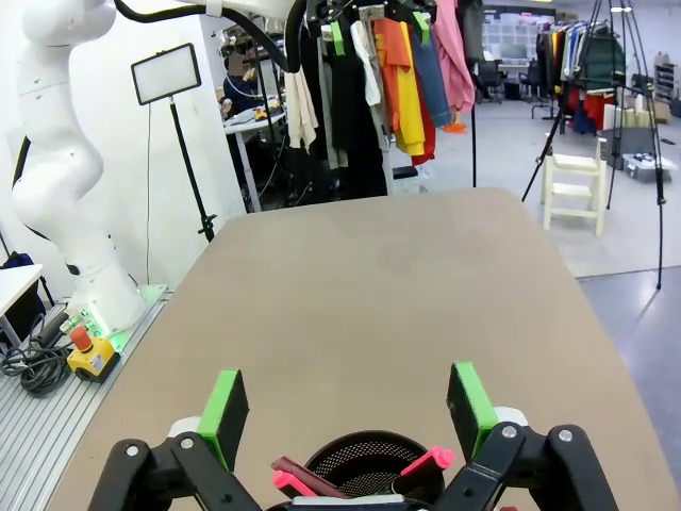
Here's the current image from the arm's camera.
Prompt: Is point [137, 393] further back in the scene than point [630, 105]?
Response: No.

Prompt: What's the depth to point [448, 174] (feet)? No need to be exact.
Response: About 11 feet.

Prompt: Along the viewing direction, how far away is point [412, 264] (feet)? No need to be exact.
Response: About 2 feet.

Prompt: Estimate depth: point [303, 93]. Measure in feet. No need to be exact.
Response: About 5 feet.

